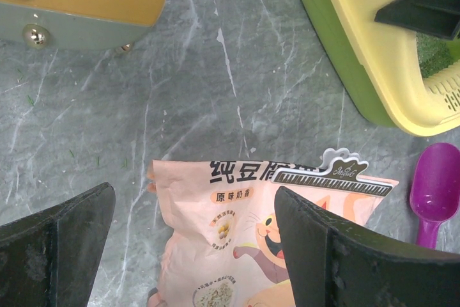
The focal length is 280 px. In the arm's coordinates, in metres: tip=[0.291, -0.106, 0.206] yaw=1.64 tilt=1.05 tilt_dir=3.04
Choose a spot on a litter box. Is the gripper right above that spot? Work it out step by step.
Litter box: at (428, 105)
Spot straight below the gripper: (167, 189)
Gap right in the image ~ 0.325 m
Gap up in the image ~ 0.110 m
Image right, in the arm's axes = (cos(yaw), sin(yaw)) = (cos(1.64), sin(1.64)) = (-0.069, 0.998)
Image up, in the arm's axes = (-sin(yaw), cos(yaw)) = (-0.998, -0.069)
Move = gap right * image right + gap up * image up = 0.325 * (-0.069, 0.998) + 0.110 * (-0.998, -0.069) = (-0.132, 0.317) m
Target = tip + move = (0.291, -0.106) + (-0.132, 0.317) = (0.159, 0.211) m
Distance to move = sqrt((-0.132)**2 + 0.317**2) = 0.343 m
Lined up (within 0.02 m)? 0.343 >= 0.02, so no
